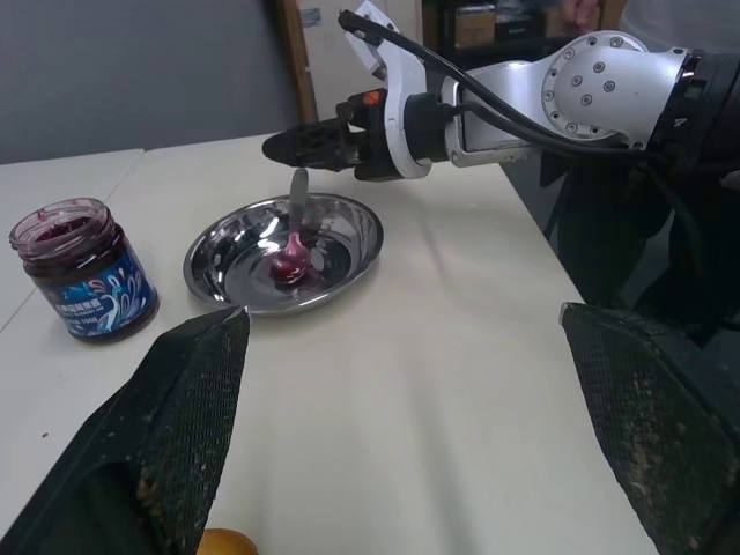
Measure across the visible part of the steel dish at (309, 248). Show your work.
Actual span: about 13.5 cm
Endpoints: (186, 279), (383, 230)
Span in pixels = sqrt((383 - 186)^2 + (279 - 230)^2) = 203 px
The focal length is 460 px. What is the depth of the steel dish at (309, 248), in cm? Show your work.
Distance from the camera = focal length * actual span / span in pixels = 460 * 13.5 / 203 = 30.6 cm
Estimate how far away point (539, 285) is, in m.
0.293
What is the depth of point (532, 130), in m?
0.245
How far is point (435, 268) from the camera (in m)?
0.318
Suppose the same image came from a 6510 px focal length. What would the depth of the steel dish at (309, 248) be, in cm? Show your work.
Distance from the camera = focal length * actual span / span in pixels = 6510 * 13.5 / 203 = 432.9 cm
